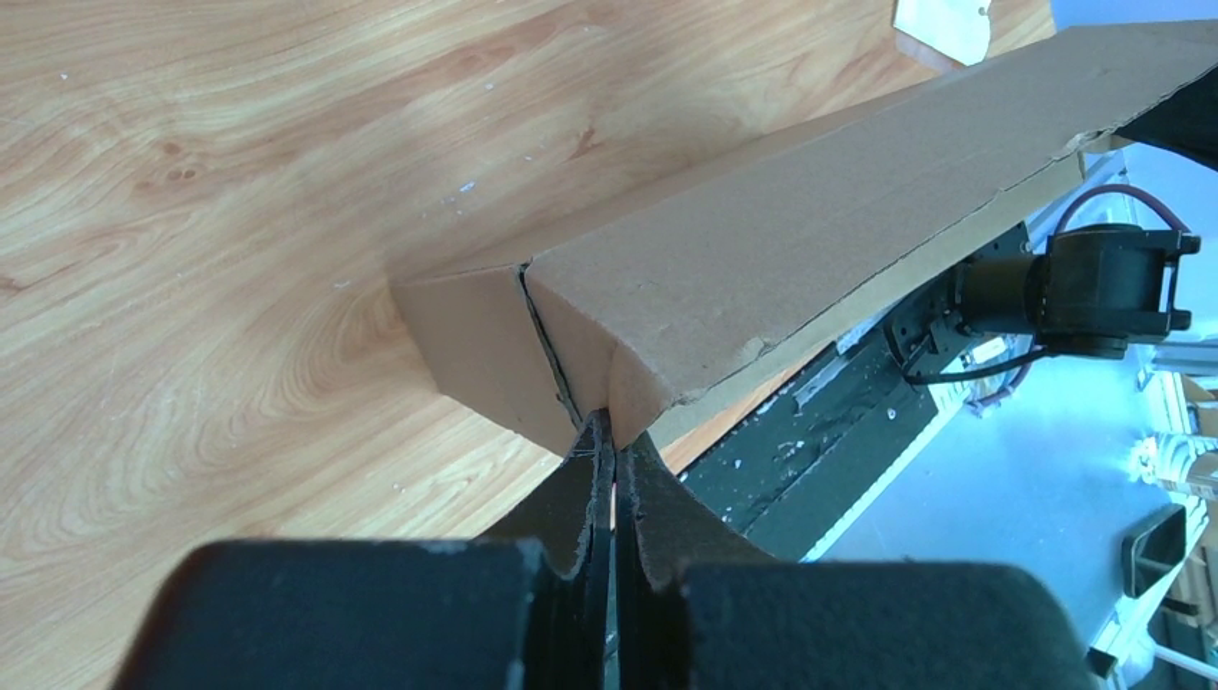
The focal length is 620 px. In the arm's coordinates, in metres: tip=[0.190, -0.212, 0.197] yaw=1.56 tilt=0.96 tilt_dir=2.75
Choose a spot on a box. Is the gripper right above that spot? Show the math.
Box: at (652, 302)
Spot straight below the gripper: (482, 386)
Error right in the picture ≈ 0.003 m
Error up in the picture ≈ 0.029 m
Picture right, in the arm's axes = (cos(yaw), sin(yaw)) = (cos(1.56), sin(1.56)) = (0.011, 1.000)
Picture up, in the arm's axes = (-sin(yaw), cos(yaw)) = (-1.000, 0.011)
Move = error right * picture right + error up * picture up = 0.003 * (0.011, 1.000) + 0.029 * (-1.000, 0.011) = (-0.029, 0.003) m
Goal = tip + move = (0.190, -0.212) + (-0.029, 0.003) = (0.161, -0.209) m
Length of the move = sqrt((-0.029)^2 + 0.003^2) = 0.029 m
Lined up (within 0.02 m)? 0.029 >= 0.02, so no
